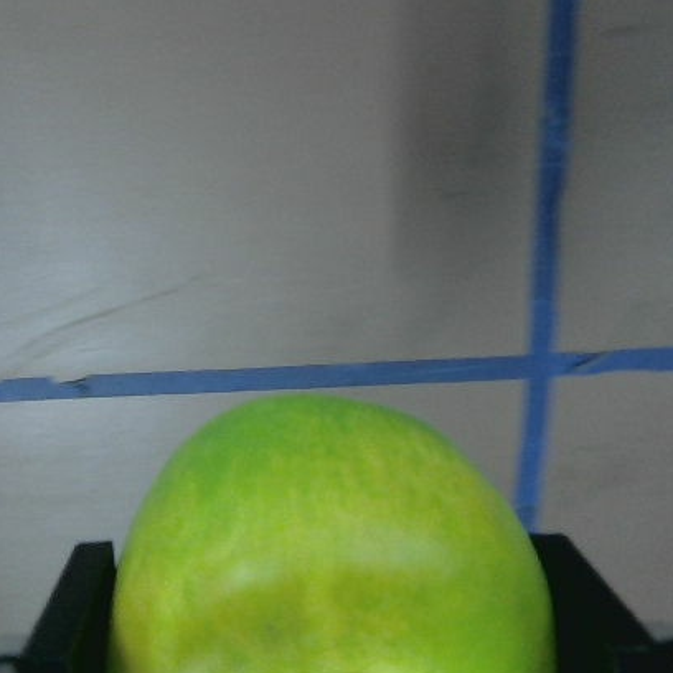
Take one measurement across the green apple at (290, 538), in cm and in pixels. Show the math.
True size ~ 7.3 cm
Endpoints: (129, 538), (528, 538)
Apparent size = 528 - 129 = 399 px
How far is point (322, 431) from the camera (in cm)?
14.2
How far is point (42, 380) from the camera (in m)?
0.303
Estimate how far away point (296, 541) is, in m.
0.124
